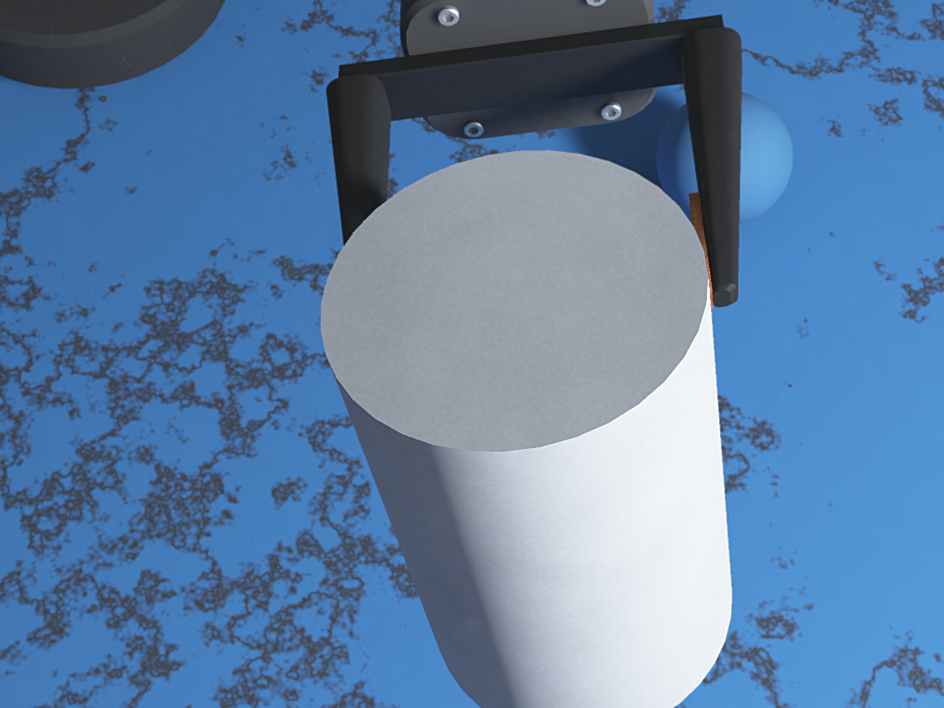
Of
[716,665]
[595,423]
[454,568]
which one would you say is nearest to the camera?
[595,423]

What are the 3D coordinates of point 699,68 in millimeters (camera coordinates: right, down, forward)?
(51, -64, 355)

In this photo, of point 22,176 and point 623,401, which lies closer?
point 623,401

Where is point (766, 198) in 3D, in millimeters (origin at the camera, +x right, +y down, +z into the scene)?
(121, -64, 652)

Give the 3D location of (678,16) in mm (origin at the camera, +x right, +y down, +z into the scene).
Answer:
(98, -159, 748)

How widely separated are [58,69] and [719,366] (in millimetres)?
319

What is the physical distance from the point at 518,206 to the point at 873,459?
0.387 meters

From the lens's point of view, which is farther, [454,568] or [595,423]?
[454,568]

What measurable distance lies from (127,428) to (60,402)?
1.21 inches

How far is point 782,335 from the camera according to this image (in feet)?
2.152

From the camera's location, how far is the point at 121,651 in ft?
1.911

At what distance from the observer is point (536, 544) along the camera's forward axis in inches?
10.48

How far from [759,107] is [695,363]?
0.415m

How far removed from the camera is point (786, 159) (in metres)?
0.652

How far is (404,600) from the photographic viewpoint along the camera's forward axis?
0.594m

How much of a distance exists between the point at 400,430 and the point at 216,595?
363 mm

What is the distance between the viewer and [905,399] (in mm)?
640

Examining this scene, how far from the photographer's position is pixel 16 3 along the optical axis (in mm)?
702

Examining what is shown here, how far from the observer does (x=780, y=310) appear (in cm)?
66.2

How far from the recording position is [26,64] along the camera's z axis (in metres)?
0.706

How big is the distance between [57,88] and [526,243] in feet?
1.634

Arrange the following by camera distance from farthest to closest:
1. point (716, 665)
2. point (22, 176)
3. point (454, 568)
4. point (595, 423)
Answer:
point (22, 176)
point (716, 665)
point (454, 568)
point (595, 423)
